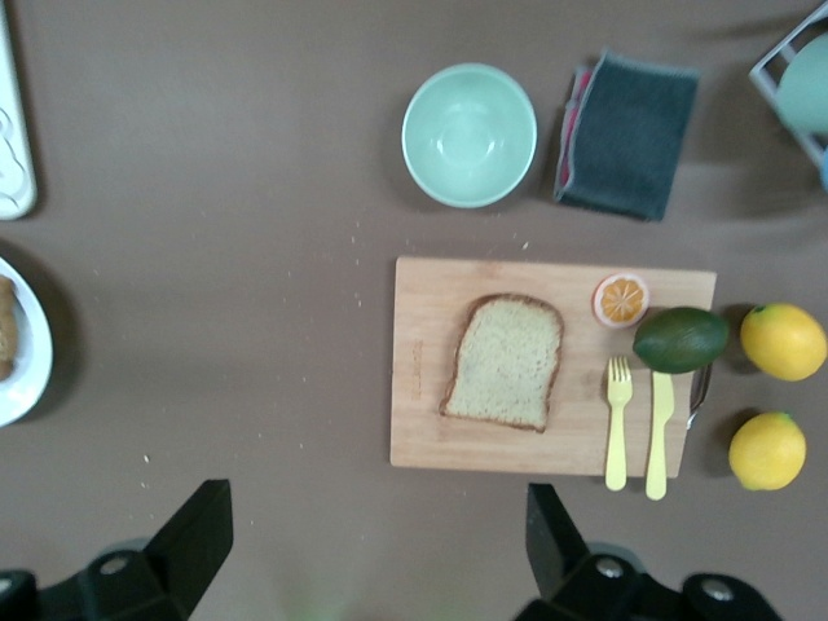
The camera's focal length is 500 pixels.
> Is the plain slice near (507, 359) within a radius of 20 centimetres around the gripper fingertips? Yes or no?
No.
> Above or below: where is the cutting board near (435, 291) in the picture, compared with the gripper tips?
Above.
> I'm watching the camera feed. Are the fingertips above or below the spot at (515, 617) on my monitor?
Above.
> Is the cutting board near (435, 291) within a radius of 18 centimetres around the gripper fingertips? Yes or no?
No.
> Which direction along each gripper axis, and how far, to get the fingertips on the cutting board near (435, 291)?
Right 3.3 centimetres, up 4.0 centimetres and forward 36.4 centimetres.
